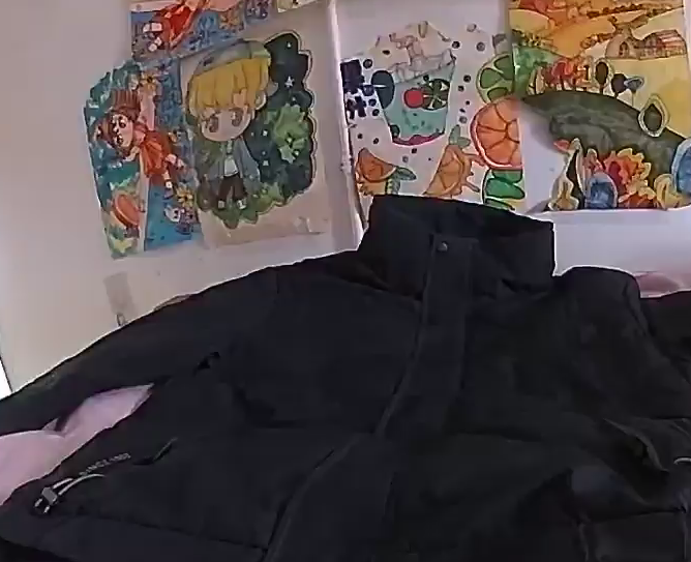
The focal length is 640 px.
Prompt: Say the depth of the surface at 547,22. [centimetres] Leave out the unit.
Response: 85.2

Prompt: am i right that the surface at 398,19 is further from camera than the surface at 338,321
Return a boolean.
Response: true

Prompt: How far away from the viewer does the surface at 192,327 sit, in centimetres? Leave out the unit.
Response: 71.2

